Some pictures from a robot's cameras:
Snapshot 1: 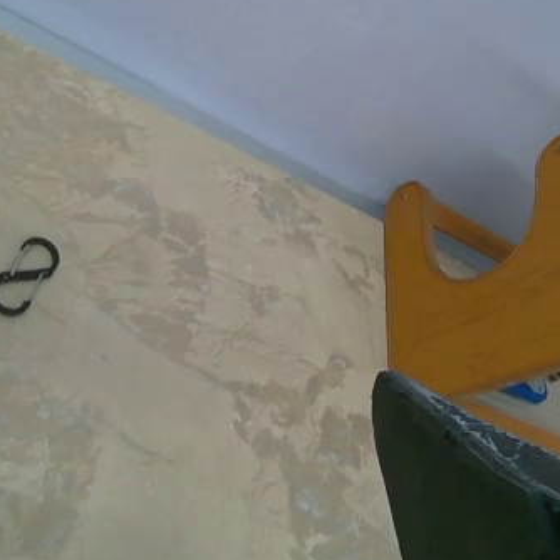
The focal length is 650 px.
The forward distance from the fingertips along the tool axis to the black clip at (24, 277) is 15.4 cm.
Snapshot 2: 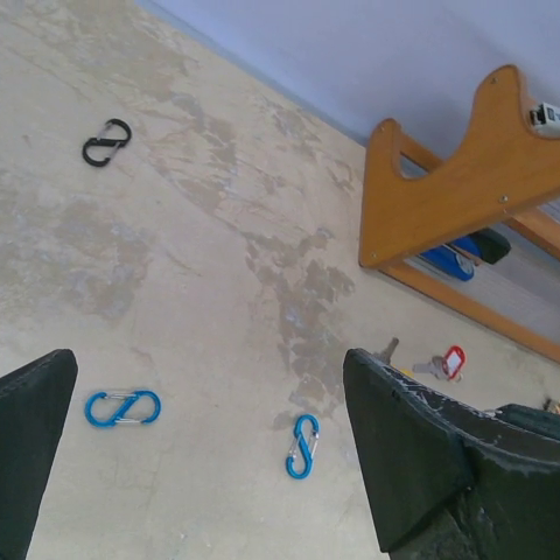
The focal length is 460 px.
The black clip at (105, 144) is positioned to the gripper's left.
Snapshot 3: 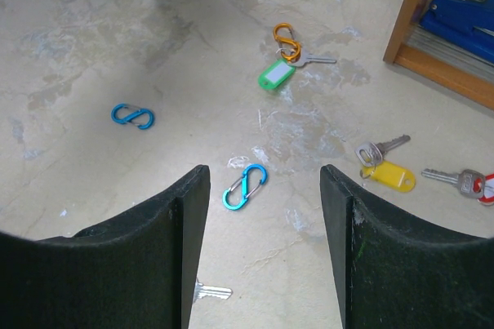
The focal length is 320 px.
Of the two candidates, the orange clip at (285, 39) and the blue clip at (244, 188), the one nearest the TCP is the blue clip.
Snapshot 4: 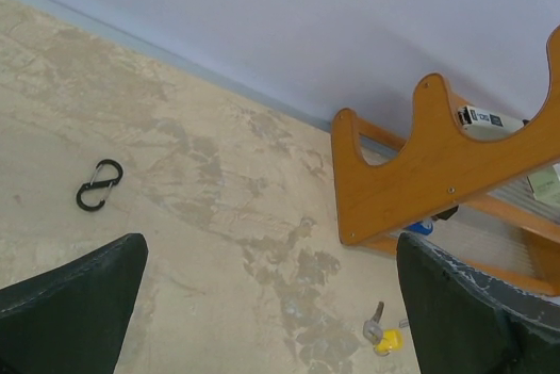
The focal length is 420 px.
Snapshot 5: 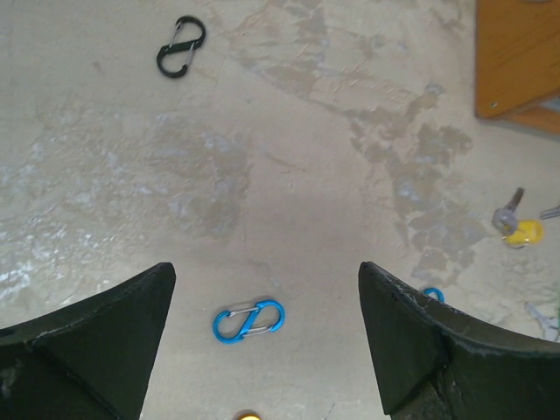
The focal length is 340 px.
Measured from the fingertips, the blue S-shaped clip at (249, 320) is 10.6 cm away.
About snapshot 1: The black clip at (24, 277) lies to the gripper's left.
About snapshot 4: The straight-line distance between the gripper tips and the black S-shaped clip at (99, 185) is 24.7 cm.
